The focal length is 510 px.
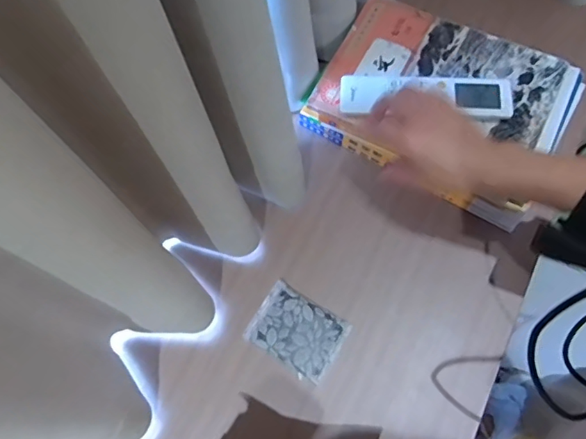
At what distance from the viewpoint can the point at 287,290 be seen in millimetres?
585

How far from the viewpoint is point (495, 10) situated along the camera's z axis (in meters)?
0.825

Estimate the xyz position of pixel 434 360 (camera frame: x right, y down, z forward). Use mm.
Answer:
(159, 158, 563)

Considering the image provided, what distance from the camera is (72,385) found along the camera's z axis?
0.435m

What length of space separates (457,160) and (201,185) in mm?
227

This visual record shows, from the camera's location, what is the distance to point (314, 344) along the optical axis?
56.2 centimetres

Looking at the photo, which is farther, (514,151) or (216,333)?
(216,333)

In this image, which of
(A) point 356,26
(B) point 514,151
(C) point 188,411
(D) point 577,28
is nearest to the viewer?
(B) point 514,151

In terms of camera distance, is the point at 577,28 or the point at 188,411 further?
the point at 577,28

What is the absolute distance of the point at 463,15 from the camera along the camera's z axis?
2.835 ft

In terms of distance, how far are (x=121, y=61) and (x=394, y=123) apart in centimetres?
26.4

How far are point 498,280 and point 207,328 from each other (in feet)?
1.109

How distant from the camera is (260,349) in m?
0.576

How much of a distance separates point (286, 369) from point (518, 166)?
32.5 cm

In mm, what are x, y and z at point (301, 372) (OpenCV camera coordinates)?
(9, 167, 557)

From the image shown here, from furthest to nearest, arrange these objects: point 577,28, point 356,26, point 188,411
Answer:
point 577,28 > point 356,26 > point 188,411

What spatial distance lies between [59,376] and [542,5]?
2.736ft

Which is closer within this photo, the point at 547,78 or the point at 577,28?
the point at 547,78

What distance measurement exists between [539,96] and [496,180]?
19.5cm

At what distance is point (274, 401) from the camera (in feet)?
1.817

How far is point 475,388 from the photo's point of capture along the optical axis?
0.541m

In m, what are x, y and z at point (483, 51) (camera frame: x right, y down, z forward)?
(0.229, -0.202, 0.601)

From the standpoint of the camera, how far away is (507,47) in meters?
0.601
